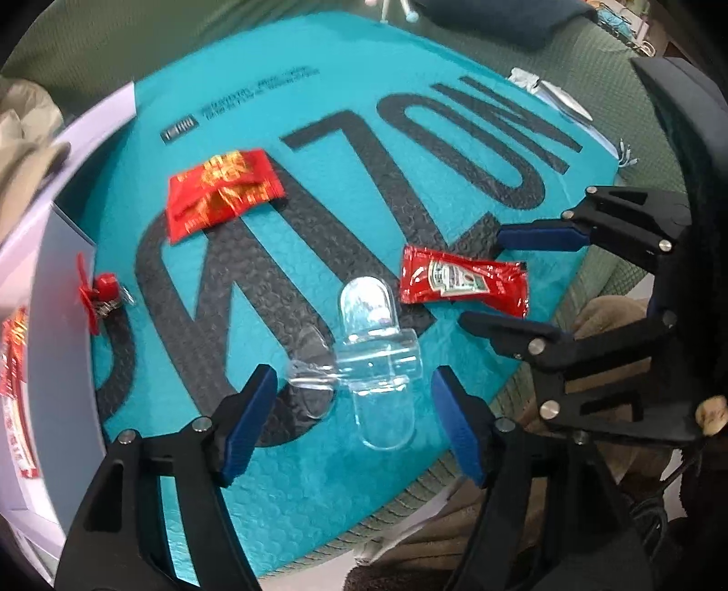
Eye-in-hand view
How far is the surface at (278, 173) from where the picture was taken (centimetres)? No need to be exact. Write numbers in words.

Eighteen centimetres

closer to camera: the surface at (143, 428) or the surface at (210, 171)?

The surface at (143, 428)

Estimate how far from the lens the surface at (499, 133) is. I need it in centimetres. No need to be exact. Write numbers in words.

Twenty-one centimetres

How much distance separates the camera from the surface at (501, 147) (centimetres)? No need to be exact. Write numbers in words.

Twenty centimetres

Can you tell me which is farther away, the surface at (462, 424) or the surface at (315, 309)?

The surface at (315, 309)

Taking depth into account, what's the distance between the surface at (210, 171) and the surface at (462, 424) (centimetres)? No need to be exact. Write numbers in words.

Nineteen centimetres

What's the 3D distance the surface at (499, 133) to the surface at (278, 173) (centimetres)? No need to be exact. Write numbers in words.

Twenty-one centimetres

